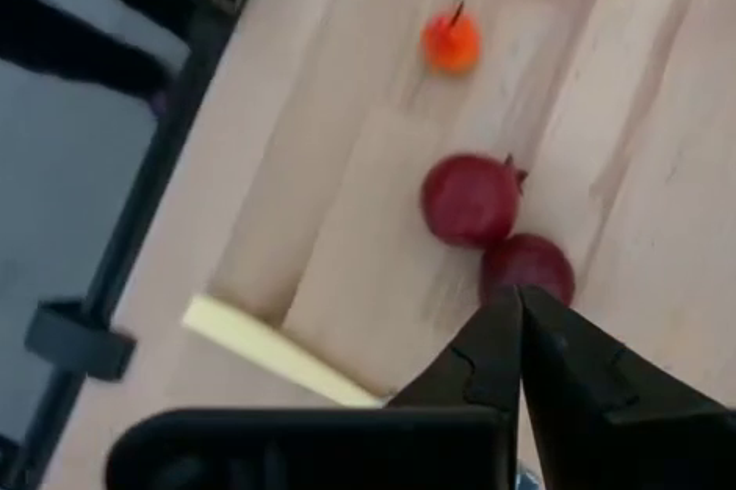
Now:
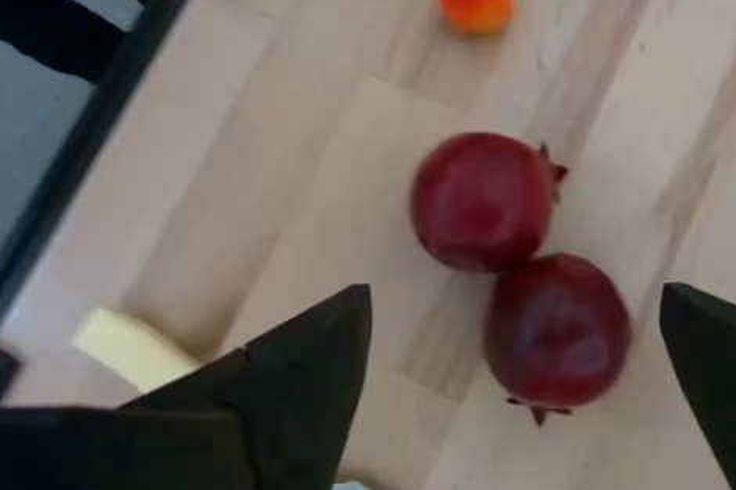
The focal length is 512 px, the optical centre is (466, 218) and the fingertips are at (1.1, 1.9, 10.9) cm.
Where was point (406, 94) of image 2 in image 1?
[403, 118]
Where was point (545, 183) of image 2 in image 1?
[512, 188]
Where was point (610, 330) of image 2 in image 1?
[562, 282]
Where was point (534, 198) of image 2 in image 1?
[505, 199]
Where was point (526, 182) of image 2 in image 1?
[498, 189]
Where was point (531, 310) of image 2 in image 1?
[509, 274]
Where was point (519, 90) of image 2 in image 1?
[488, 111]
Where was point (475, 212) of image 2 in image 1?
[465, 212]
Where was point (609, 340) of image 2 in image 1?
[562, 288]
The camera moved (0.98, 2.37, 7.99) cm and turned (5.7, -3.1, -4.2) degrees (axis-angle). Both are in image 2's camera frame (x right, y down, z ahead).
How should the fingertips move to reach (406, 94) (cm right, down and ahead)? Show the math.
In image 1: (403, 118)
Lens distortion: small
Corrected for the turn = (403, 118) rotated by (-5.7, 3.1, 4.2) degrees = (437, 167)
Disparity in y = 167 − 94 = 73 px
Pixels from centre = 167 − 218 = -51 px
Depth = (focal length × move down − pixels from centre × move ahead) / disparity = (512 × 2.37 − (-51) × 7.99) / 73 = (1213.44 − (-407.49)) / 73 = 1620.93 / 73 = 22.2 cm
Right of the camera = (x − centre x) × depth / focal length = (406 − 466) × 22.2 / 512 = -2.6 cm
Down from the camera = (y − centre y) × depth / focal length = (94 − 218) × 22.2 / 512 = -5.4 cm
Offset = (right, down, depth) − fingertips = (-2.6, -5.4, 22.2) − (1.1, 1.9, 10.9) = (-3.7, -7.3, 11.3) cm
Would closing now pinch that exact spot? no
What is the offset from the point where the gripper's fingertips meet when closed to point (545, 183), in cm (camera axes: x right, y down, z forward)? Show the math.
In image 1: (512, 188)
Lens distortion: small
Corrected for the turn = (512, 188) rotated by (-5.7, 3.1, 4.2) degrees = (540, 243)
Disparity in y = 243 − 183 = 60 px
Pixels from centre = 243 − 218 = 25 px
Depth = (focal length × move down − pixels from centre × move ahead) / disparity = (512 × 2.37 − 25 × 7.99) / 60 = (1213.44 − 199.75) / 60 = 1013.69 / 60 = 16.9 cm
Right of the camera = (x − centre x) × depth / focal length = (545 − 466) × 16.9 / 512 = 2.6 cm
Down from the camera = (y − centre y) × depth / focal length = (183 − 218) × 16.9 / 512 = -1.2 cm
Offset = (right, down, depth) − fingertips = (2.6, -1.2, 16.9) − (1.1, 1.9, 10.9) = (1.5, -3.1, 6.0) cm
Would closing now pinch that exact spot? no
